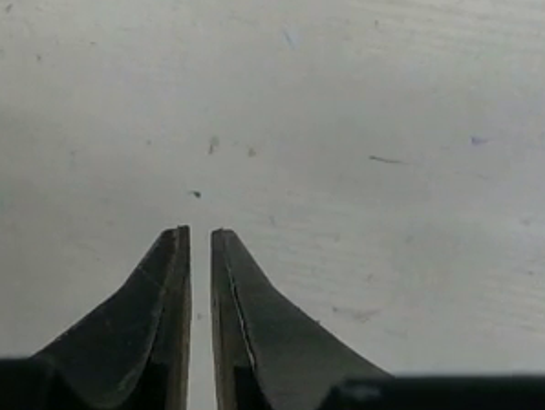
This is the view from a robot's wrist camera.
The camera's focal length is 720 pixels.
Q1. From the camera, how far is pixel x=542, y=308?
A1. about 26.1 cm

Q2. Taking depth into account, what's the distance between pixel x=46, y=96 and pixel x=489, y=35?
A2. about 16.8 cm

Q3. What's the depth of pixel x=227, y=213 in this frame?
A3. about 27.6 cm

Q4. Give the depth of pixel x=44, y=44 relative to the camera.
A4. about 27.6 cm

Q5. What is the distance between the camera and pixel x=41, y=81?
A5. about 27.9 cm

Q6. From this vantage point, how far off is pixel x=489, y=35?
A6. about 24.6 cm

